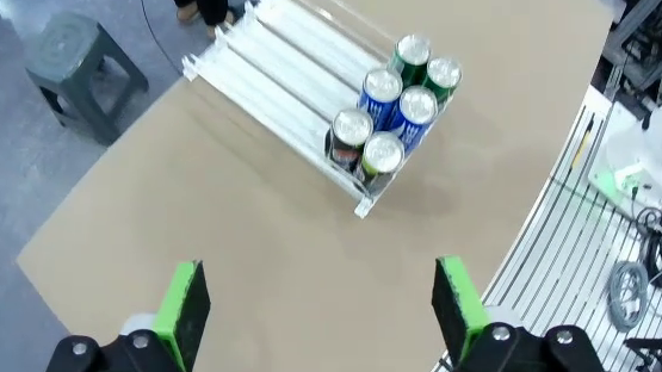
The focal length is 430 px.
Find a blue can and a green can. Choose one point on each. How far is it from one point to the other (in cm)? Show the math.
Blue can: pixel (382, 87), depth ~ 55.0 cm
Green can: pixel (408, 61), depth ~ 57.0 cm
Difference across the image ~ 5.5 cm
Depth difference = 57.0 - 55.0 = 2.0 cm
Distance = sqrt(difference across the image**2 + depth difference**2) = sqrt(5.5**2 + 2.0**2) = 5.9 cm
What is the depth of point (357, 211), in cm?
61.9
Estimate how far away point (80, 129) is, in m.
1.577
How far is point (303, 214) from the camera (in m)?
0.623
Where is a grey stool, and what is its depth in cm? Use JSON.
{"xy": [63, 57], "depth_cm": 123.3}
